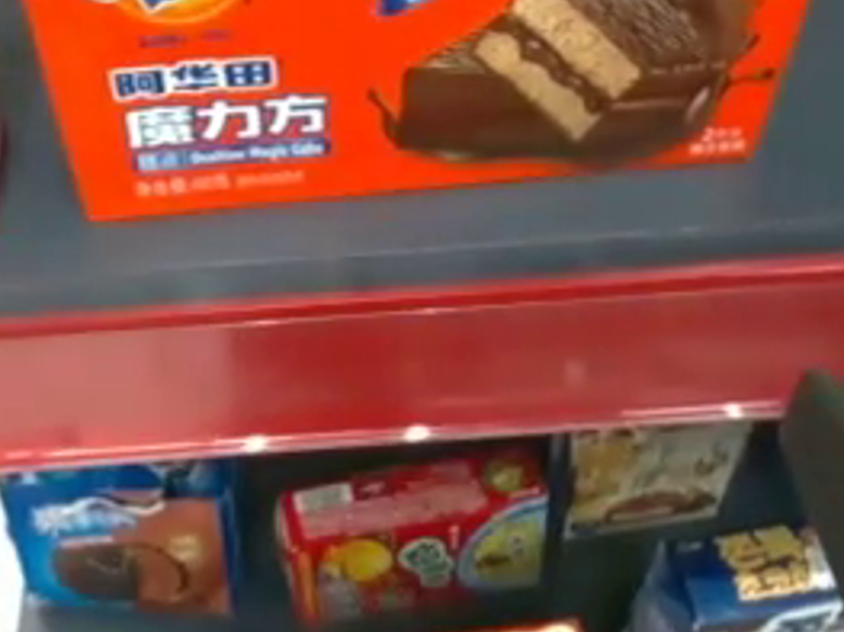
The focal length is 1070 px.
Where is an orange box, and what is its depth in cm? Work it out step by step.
Pixel: (332, 30)
Edge pixels: (40, 43), (791, 43)
Apparent size = 791 − 40 = 751 px
Physical size ≈ 17.2 cm
Distance from the camera = focal length × physical size ÷ apparent size = 1070 × 17.2 ÷ 751 = 24.5 cm
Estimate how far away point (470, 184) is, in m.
0.271
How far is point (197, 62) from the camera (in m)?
0.237
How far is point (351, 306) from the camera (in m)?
0.257
